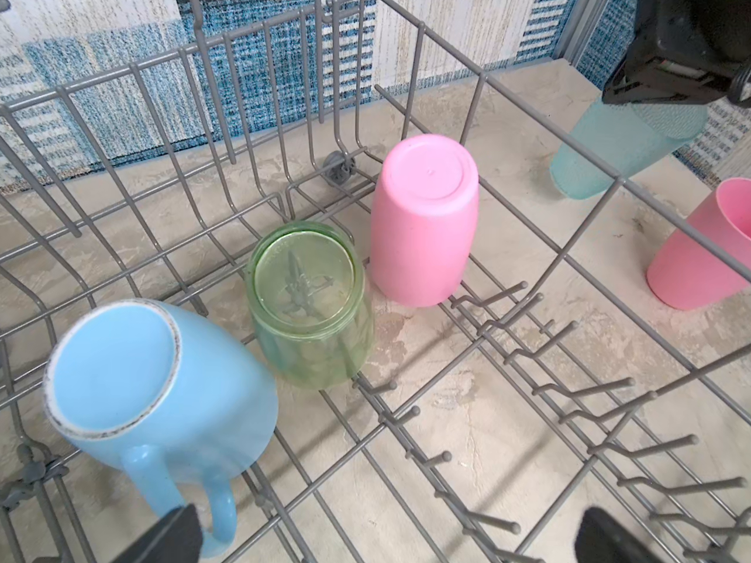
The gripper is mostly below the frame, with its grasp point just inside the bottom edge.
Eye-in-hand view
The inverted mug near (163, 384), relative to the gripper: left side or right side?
Left
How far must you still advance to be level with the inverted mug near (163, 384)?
About 69 mm
